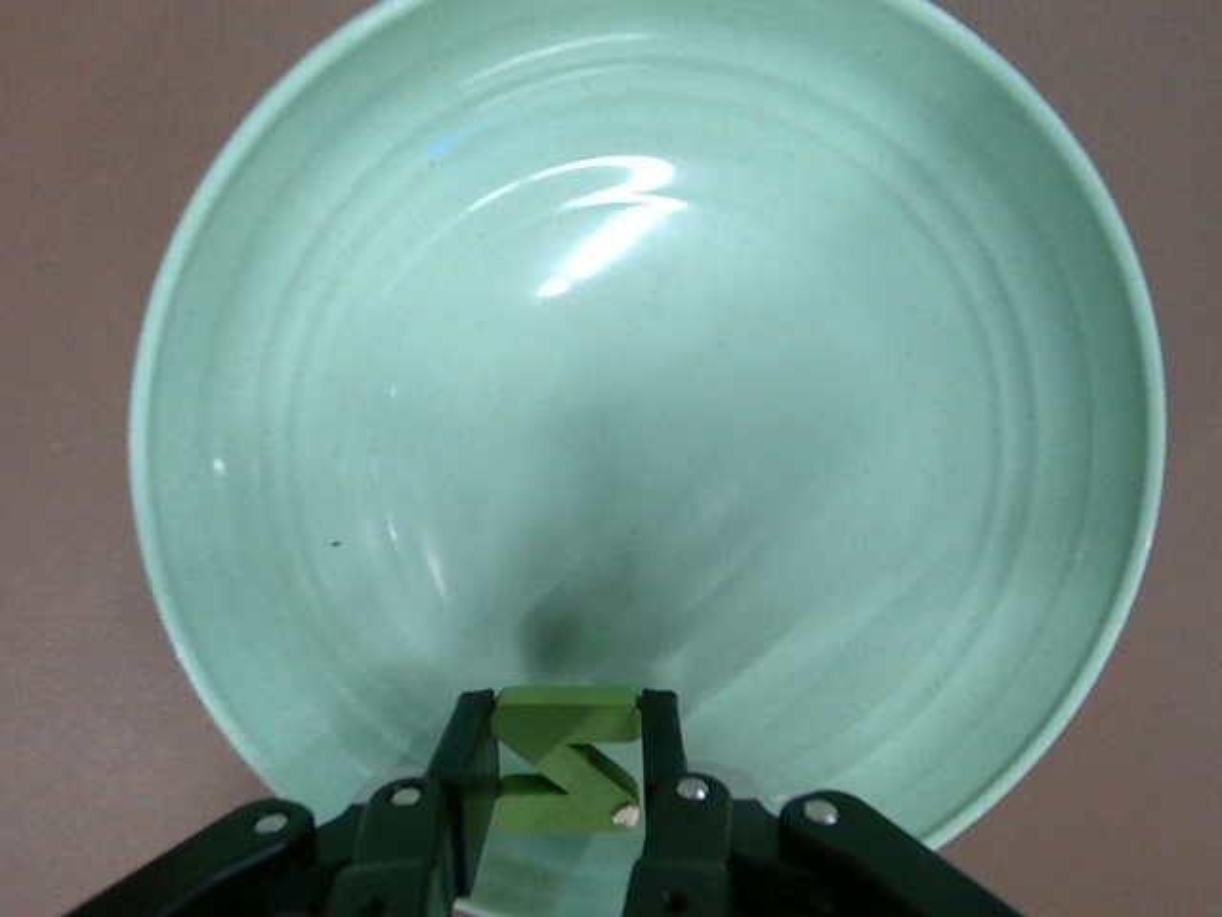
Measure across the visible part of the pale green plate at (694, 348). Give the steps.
True size ~ 19.2 cm
Edges: (136, 385), (1164, 433)
Apparent size = sqrt((1164 - 136)**2 + (433 - 385)**2) = 1029 px
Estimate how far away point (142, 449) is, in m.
0.137
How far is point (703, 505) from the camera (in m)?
0.164
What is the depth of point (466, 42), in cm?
13.1
